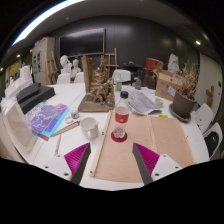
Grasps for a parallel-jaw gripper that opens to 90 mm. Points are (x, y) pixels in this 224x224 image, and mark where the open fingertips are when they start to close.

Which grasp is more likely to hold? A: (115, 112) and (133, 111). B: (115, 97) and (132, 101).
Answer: B

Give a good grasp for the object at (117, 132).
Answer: [[115, 100], [132, 100]]

